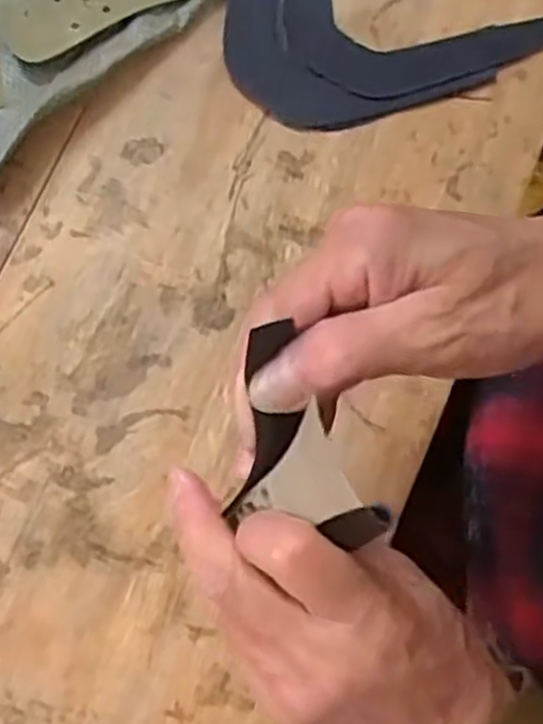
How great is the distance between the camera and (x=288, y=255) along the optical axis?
400 mm

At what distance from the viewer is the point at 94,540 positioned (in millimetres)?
362

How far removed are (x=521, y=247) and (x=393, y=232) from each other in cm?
3.8

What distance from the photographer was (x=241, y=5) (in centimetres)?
42.7

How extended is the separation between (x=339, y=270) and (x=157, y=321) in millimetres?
174

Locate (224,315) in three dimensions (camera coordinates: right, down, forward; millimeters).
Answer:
(-26, -25, 390)

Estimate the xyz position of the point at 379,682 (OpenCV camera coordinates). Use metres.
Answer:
(0.032, 0.100, 0.246)

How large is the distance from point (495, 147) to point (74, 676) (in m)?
0.35

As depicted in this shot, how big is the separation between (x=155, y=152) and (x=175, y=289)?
7.8 centimetres

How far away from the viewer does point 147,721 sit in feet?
1.15

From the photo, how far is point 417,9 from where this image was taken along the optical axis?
1.422 ft

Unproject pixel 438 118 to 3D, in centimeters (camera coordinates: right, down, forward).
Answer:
(8.8, -13.4, 42.5)

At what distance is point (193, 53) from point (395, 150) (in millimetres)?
124

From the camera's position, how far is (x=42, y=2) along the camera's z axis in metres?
0.40

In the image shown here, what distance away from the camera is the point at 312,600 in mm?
240

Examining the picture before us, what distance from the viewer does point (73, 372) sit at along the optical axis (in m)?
0.38

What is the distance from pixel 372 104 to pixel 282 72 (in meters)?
0.05

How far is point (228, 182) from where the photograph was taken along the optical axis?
0.40m
